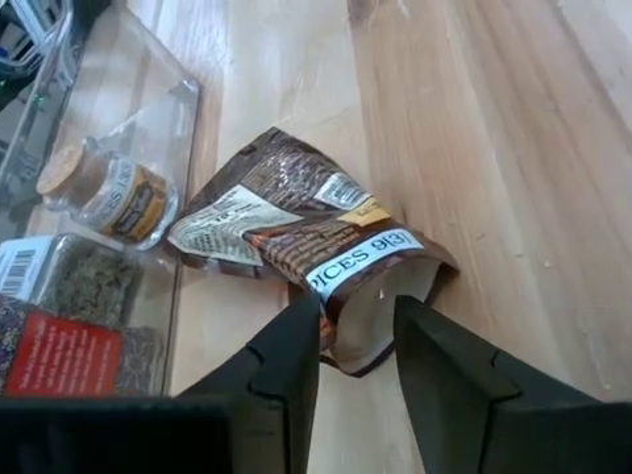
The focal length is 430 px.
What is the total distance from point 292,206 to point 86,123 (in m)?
0.32

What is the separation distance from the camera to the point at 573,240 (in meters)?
0.11

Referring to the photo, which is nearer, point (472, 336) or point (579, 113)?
point (472, 336)

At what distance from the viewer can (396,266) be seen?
4.59 inches

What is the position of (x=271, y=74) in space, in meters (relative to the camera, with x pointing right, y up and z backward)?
(-0.024, 0.089, -0.234)

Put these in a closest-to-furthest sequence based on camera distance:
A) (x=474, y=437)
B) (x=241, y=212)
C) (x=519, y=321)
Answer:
(x=474, y=437)
(x=519, y=321)
(x=241, y=212)

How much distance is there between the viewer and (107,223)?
0.670 ft

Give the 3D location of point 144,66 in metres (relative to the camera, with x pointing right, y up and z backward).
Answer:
(-0.140, 0.139, -0.350)

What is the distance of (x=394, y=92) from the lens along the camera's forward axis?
17.4 centimetres

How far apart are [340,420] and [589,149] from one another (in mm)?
108

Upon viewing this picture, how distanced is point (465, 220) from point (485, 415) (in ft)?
0.27

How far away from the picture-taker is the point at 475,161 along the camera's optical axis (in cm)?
14.0

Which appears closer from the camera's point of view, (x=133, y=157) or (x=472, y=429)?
(x=472, y=429)

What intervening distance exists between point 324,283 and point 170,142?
0.19 m

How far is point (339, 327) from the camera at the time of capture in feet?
0.38

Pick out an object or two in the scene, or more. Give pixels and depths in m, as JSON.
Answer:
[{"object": "bin", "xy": [182, 132], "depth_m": 0.261}, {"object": "brown pouch", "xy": [307, 250], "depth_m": 0.127}]

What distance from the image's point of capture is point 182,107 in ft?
0.90

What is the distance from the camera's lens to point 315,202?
14.4 centimetres
